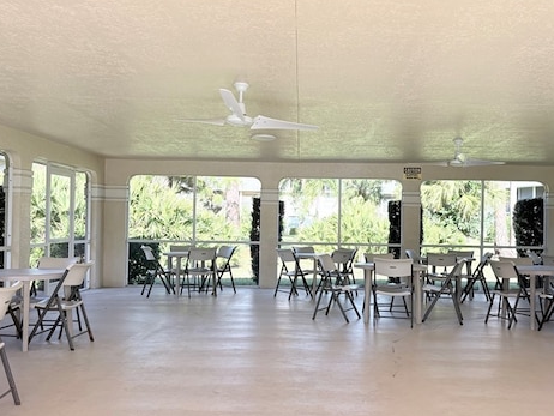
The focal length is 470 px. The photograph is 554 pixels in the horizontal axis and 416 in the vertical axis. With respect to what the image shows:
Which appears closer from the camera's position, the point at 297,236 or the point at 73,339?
the point at 73,339

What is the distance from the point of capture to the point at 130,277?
365 inches

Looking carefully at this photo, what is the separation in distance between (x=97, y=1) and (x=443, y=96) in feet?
9.69

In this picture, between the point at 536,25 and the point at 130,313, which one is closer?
the point at 536,25

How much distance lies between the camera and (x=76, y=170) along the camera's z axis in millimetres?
8439

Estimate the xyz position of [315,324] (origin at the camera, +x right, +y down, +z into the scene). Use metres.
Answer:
(0.47, 1.41, 5.63)

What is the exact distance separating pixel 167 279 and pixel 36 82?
505 centimetres

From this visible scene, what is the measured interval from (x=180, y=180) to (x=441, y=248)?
5337mm

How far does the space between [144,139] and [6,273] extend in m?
2.76

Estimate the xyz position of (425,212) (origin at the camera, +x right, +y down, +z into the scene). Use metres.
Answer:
(2.95, 0.10, 9.20)

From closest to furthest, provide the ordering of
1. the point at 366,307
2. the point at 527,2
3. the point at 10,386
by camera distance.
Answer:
the point at 527,2
the point at 10,386
the point at 366,307

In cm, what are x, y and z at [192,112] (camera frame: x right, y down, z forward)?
(-89, -101, 501)

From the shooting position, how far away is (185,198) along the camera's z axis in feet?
30.6

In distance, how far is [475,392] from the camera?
334 centimetres

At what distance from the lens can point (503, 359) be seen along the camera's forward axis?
4.17 m

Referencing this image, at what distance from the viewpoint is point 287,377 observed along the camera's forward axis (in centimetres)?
369

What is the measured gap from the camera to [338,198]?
30.6 feet

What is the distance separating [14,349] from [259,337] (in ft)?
7.62

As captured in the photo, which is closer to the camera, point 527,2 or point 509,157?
point 527,2

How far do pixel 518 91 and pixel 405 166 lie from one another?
5.00m

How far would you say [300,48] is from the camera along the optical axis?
310 cm

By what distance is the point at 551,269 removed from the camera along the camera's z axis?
222 inches

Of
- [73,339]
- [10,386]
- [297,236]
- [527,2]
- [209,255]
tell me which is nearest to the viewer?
[527,2]
